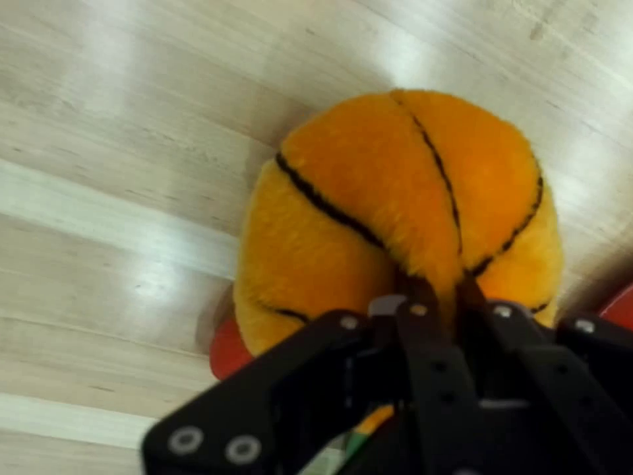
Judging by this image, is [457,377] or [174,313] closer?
[457,377]

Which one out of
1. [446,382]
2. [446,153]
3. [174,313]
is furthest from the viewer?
[174,313]

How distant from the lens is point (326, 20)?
22.5cm

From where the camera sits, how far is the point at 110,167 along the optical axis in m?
0.236

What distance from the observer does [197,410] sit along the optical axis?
0.297 ft

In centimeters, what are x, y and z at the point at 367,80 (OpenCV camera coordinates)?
(2.6, -7.8, 24.0)

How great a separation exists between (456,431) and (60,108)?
21.7 centimetres

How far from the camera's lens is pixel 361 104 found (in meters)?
0.175

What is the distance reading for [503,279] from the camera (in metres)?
0.156

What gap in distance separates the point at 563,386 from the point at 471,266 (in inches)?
2.65

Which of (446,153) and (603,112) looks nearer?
(446,153)

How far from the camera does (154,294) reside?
0.881 ft

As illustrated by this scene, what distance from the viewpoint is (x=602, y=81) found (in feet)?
0.861

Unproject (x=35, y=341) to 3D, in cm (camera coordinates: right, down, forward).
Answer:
(-14.8, 5.5, 26.8)

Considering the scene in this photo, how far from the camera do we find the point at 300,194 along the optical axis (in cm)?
16.6

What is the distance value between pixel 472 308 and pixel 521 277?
3.9cm

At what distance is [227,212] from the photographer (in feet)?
0.840

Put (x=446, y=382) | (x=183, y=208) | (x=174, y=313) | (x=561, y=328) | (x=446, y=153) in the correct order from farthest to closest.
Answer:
(x=174, y=313) > (x=183, y=208) > (x=446, y=153) > (x=561, y=328) > (x=446, y=382)

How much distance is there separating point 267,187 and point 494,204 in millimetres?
79

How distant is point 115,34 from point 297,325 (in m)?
0.150

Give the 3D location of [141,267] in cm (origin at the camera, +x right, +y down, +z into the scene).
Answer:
(-9.1, 1.6, 26.1)

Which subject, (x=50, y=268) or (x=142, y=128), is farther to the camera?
(x=50, y=268)
